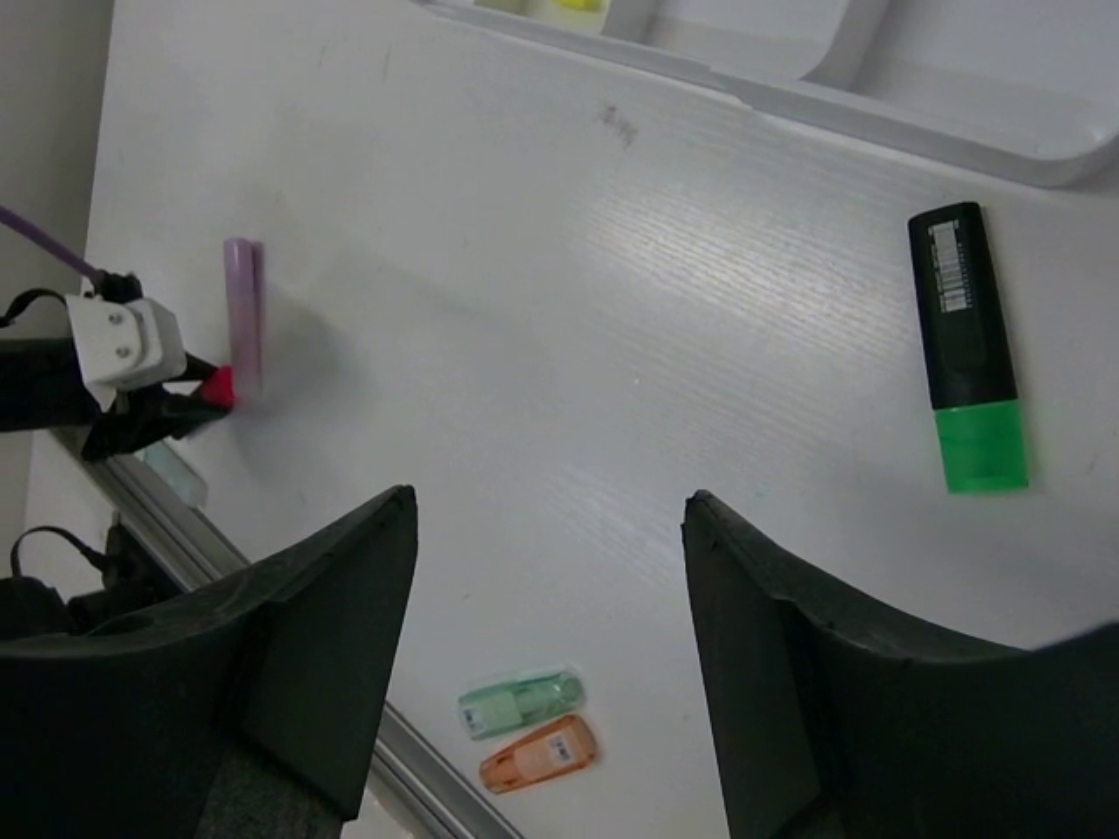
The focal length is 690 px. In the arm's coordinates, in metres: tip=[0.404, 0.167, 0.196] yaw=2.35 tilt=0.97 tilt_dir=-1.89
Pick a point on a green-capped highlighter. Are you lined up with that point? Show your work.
Green-capped highlighter: pixel (973, 388)
Spot straight below the gripper: (792, 445)
Gap right in the image ≈ 0.069 m
Gap up in the image ≈ 0.024 m
Image right, in the arm's axes = (cos(yaw), sin(yaw)) = (cos(2.35), sin(2.35)) = (-0.703, 0.711)
Image up, in the arm's axes = (-sin(yaw), cos(yaw)) = (-0.711, -0.703)
Move = gap right * image right + gap up * image up = 0.069 * (-0.703, 0.711) + 0.024 * (-0.711, -0.703) = (-0.066, 0.032) m
New position = tip + move = (0.404, 0.167) + (-0.066, 0.032) = (0.338, 0.199) m
Distance to move = sqrt((-0.066)^2 + 0.032^2) = 0.073 m
Lined up (within 0.02 m)? 0.073 >= 0.02, so no
